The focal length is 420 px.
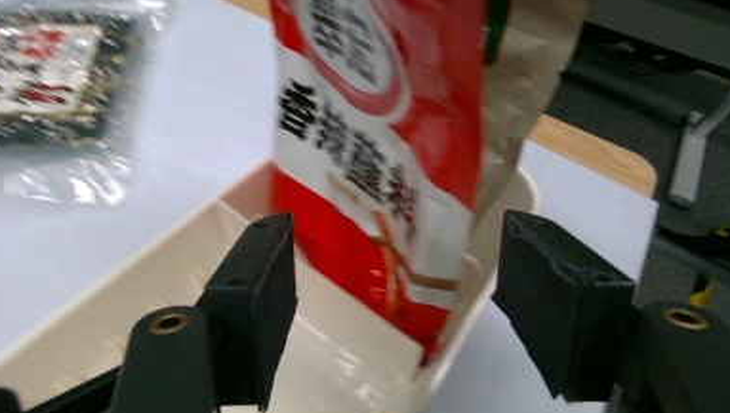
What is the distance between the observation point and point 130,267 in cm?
19.1

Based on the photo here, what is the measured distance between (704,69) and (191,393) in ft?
7.60

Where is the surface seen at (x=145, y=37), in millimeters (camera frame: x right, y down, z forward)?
(-203, -158, 383)

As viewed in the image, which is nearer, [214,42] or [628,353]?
[628,353]

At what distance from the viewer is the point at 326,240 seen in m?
0.21

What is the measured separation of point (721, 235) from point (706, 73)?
1086mm

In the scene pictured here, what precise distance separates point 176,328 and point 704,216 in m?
1.60

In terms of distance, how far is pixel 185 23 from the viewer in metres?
0.42

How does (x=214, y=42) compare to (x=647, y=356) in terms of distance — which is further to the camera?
(x=214, y=42)

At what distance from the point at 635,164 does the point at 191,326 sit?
0.43 metres

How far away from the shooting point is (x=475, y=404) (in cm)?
22.0

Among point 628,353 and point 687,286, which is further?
point 687,286

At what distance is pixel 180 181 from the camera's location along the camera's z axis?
29.3cm

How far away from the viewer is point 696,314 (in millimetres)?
63

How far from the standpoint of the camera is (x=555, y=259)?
77mm

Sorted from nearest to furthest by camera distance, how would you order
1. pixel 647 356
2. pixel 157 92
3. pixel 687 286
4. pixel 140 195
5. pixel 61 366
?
pixel 647 356
pixel 61 366
pixel 140 195
pixel 157 92
pixel 687 286

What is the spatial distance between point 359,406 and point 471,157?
15.2 centimetres

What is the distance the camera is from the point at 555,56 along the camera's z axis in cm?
15.0

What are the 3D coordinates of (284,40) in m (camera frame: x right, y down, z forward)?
(-0.038, -0.079, 0.198)

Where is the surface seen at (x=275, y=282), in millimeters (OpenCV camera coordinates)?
(-17, 15, 80)

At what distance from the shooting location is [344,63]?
0.15 meters

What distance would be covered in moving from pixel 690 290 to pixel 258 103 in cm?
124.4

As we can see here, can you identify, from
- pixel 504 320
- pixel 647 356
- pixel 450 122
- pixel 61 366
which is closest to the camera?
pixel 647 356
